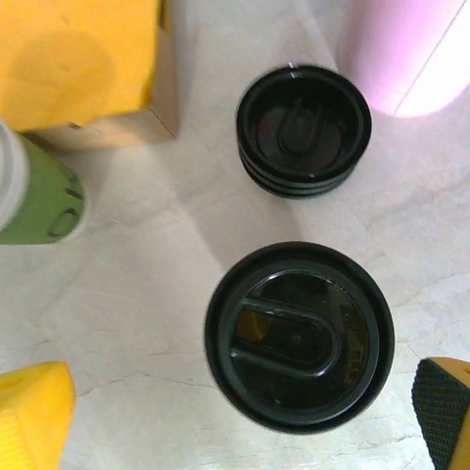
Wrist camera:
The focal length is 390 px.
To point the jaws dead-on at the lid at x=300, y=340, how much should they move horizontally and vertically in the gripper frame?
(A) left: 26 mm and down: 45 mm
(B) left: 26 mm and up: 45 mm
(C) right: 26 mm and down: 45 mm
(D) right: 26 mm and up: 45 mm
C
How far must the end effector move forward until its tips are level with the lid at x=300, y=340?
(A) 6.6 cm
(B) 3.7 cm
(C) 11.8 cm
A
